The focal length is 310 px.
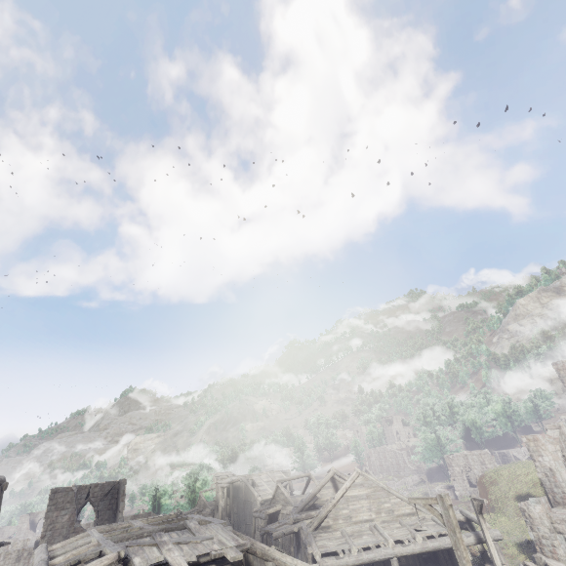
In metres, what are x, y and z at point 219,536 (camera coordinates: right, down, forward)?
(-2.66, 10.42, 12.96)

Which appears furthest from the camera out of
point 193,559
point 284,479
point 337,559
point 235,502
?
point 235,502

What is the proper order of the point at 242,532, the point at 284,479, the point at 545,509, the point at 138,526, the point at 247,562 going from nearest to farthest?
the point at 247,562 → the point at 138,526 → the point at 545,509 → the point at 284,479 → the point at 242,532

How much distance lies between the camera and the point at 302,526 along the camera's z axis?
78.9ft

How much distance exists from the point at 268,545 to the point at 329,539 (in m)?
28.9

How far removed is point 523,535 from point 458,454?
25.8 metres

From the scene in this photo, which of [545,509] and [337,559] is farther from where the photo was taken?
[545,509]

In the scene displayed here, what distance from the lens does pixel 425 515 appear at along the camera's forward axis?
22.2 meters

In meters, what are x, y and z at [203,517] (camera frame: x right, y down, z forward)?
(-4.12, 12.06, 16.15)

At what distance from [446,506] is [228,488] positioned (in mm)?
50761

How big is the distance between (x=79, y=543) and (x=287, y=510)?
101 ft

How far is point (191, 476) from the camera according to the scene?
71.5 metres

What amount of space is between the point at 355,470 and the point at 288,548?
23.1m

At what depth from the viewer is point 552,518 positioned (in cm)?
1993

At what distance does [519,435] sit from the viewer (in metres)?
77.9

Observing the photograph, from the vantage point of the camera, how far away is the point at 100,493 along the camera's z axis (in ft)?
103

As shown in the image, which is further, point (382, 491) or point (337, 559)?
point (382, 491)

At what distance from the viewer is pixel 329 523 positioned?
71.1 ft

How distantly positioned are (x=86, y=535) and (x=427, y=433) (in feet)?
207

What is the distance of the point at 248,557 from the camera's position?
47.1ft

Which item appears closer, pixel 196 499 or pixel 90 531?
pixel 90 531

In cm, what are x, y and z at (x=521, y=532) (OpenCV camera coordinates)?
(1845, 1939, 2517)

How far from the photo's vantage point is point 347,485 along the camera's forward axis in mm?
22682
